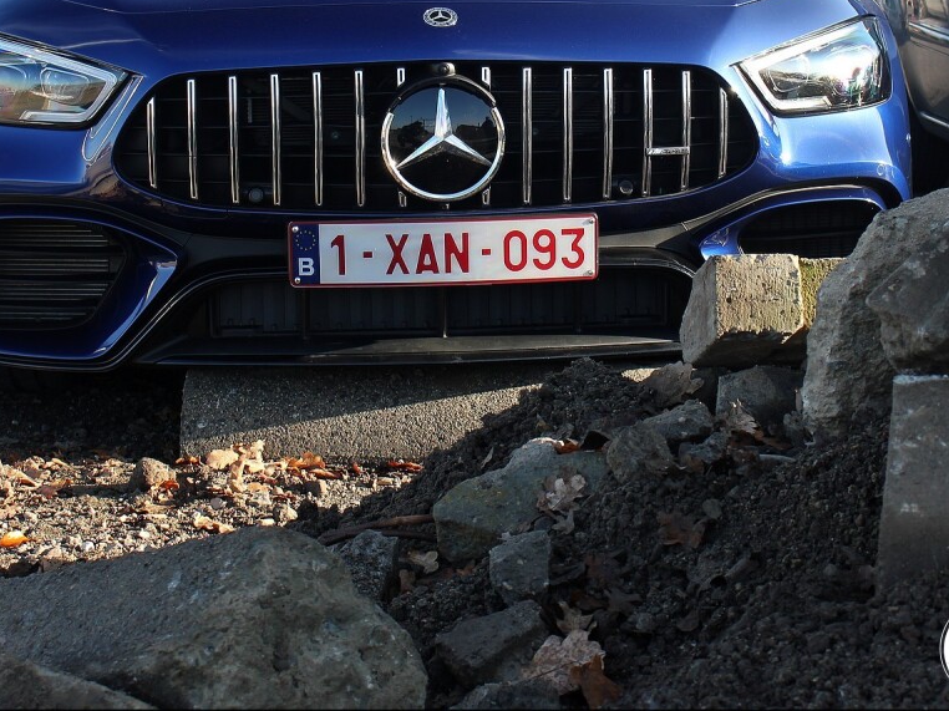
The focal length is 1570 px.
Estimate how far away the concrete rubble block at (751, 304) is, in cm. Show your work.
Edges: (682, 359), (841, 259)
Physical span ~ 37.5 cm
Span in the image = sqrt((841 - 682)**2 + (359 - 259)**2) = 188 px
Distance from the camera = focal length * physical span / span in the image = 1570 * 37.5 / 188 = 313.2 cm
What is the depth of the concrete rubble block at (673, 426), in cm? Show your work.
Edges: (641, 423), (713, 417)
Physical span ~ 13.2 cm
Span in the image = sqrt((713 - 641)**2 + (423 - 417)**2) = 72 px
Distance from the camera = focal length * physical span / span in the image = 1570 * 13.2 / 72 = 287.8 cm
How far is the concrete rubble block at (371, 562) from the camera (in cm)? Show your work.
Edges: (373, 529), (373, 601)
Physical span ~ 12.2 cm
Span in the image = 601 - 529 = 72 px
Distance from the camera = focal length * physical span / span in the image = 1570 * 12.2 / 72 = 266.0 cm
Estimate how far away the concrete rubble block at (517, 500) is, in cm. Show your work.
Edges: (440, 554), (603, 453)
Physical span ~ 33.7 cm
Span in the image = sqrt((603 - 440)**2 + (554 - 453)**2) = 192 px
Distance from the camera = focal length * physical span / span in the image = 1570 * 33.7 / 192 = 275.6 cm
